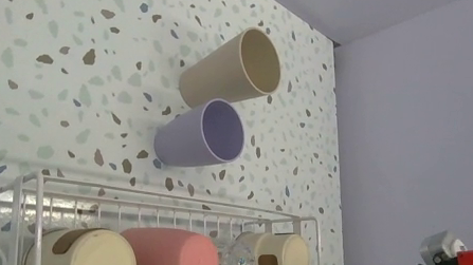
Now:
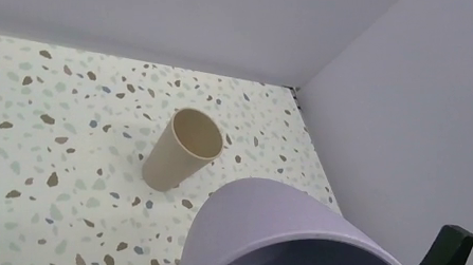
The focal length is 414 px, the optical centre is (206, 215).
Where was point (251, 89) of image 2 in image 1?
[300, 28]
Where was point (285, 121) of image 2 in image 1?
[319, 75]
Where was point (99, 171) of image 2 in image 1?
[139, 65]
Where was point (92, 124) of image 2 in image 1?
[143, 7]
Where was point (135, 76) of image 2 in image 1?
out of view
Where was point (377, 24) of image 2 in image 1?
[447, 8]
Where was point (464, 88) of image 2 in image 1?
out of view
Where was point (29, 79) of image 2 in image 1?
out of view
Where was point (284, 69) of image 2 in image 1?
[338, 19]
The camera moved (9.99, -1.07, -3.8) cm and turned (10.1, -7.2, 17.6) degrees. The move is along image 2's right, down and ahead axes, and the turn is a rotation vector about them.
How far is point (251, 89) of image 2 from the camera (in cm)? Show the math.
In image 1: (300, 28)
Lens distortion: small
Corrected for the turn = (300, 28) rotated by (-10.1, 7.2, -17.6) degrees = (299, 79)
Parallax in x = 299 - 251 = 48 px
Pixels from centre = 299 - 206 = 93 px
Depth = (focal length * move right - pixels from centre * move ahead) / parallax = (414 * 9.99 - 93 * (-3.8)) / 48 = (4135.86 - (-353.4)) / 48 = 4489.26 / 48 = 93.5 cm
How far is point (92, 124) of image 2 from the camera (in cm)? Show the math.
In image 1: (143, 7)
Lens distortion: small
Corrected for the turn = (143, 7) rotated by (-10.1, 7.2, -17.6) degrees = (153, 112)
Parallax in x = 153 - 92 = 61 px
Pixels from centre = 153 - 206 = -53 px
Depth = (focal length * move right - pixels from centre * move ahead) / parallax = (414 * 9.99 - (-53) * (-3.8)) / 61 = (4135.86 - 201.4) / 61 = 3934.46 / 61 = 64.5 cm
